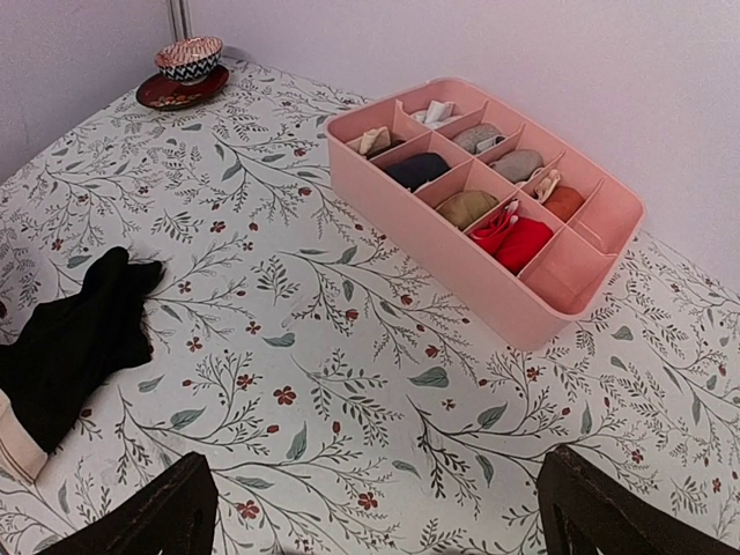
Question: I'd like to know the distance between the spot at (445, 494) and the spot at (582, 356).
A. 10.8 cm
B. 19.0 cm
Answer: B. 19.0 cm

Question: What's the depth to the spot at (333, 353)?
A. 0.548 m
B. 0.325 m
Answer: B. 0.325 m

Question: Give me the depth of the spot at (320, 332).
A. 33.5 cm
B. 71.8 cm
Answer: A. 33.5 cm

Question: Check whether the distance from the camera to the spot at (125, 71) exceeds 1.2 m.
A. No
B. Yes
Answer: A. No

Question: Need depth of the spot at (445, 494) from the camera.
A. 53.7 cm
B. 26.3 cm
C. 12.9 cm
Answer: B. 26.3 cm

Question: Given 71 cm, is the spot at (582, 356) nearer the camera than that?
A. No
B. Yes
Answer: B. Yes

